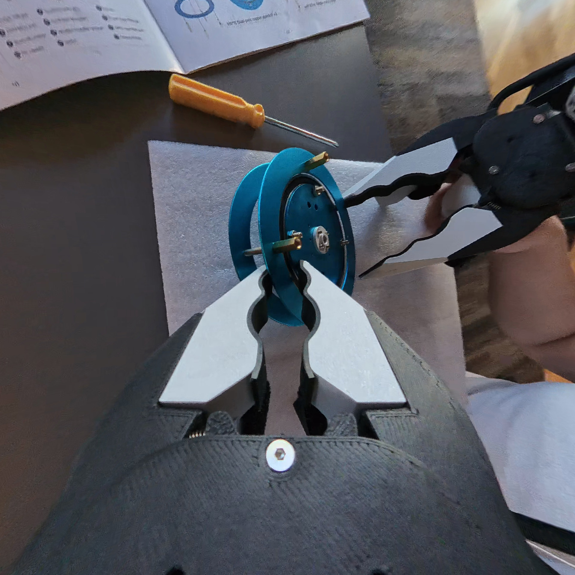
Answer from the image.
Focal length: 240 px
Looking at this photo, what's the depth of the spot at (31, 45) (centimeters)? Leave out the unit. 14.0
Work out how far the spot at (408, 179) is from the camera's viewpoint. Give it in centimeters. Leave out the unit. 19.6
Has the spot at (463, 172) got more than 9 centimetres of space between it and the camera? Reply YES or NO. YES
